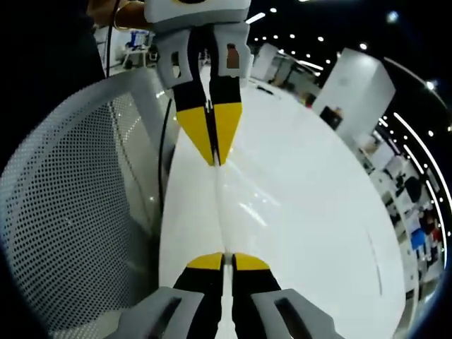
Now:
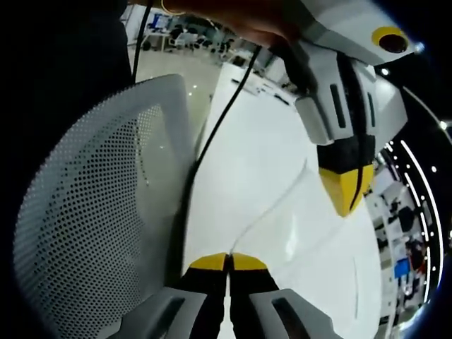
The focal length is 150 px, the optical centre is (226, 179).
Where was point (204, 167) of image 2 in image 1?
[182, 150]
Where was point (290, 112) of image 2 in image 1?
[275, 101]
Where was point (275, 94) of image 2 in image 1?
[257, 86]
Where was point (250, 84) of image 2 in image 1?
hidden
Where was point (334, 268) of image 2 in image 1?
[347, 244]
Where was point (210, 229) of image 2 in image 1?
[189, 206]
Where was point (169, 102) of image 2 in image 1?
[138, 90]
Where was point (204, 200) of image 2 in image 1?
[182, 179]
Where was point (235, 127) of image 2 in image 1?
hidden
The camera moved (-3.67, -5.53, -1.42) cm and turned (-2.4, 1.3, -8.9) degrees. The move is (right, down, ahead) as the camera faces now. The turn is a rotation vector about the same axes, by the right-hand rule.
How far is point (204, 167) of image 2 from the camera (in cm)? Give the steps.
Same point in image 1: (182, 150)
Lens distortion: small
Corrected for the turn = (182, 150) rotated by (2.4, -1.3, 8.9) degrees = (183, 136)
Disparity in y = 136 − 167 = -31 px
Pixels from centre = 136 − 179 = -43 px
Depth = (focal length × move down − pixels from centre × move ahead) ÷ disparity = (150 × (-5.53) − (-43) × (-1.42)) ÷ (-31) = (-829.5 − 61.06) ÷ (-31) = -890.56 ÷ (-31) = 28.7 cm
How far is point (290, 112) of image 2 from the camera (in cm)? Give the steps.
Same point in image 1: (275, 101)
Lens distortion: too large to triangulate
Depth by eye ≈ 85.2 cm
